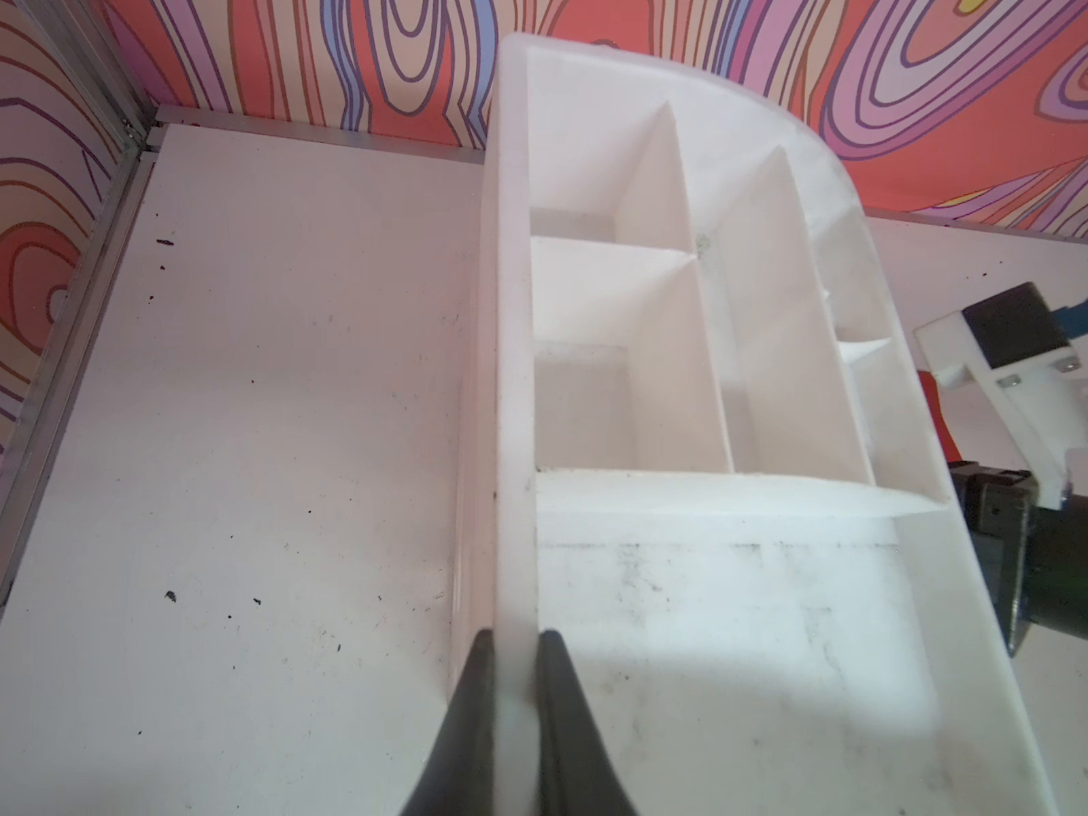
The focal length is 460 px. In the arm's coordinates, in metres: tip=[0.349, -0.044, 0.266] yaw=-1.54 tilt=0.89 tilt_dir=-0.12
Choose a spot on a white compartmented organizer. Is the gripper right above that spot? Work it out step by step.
White compartmented organizer: at (709, 514)
Spot straight below the gripper: (515, 658)
Gap right in the image: about 0.077 m
Gap up in the image: about 0.038 m
Image right, in the arm's axes = (cos(yaw), sin(yaw)) = (cos(-1.54), sin(-1.54)) = (0.031, -1.000)
Image up, in the arm's axes = (-sin(yaw), cos(yaw)) = (1.000, 0.031)
Move = gap right * image right + gap up * image up = 0.077 * (0.031, -1.000) + 0.038 * (1.000, 0.031) = (0.040, -0.076) m
Goal = tip + move = (0.349, -0.044) + (0.040, -0.076) = (0.389, -0.120) m
Distance to move = sqrt(0.040^2 + (-0.076)^2) = 0.086 m
Lined up (within 0.02 m)? 0.086 >= 0.02, so no
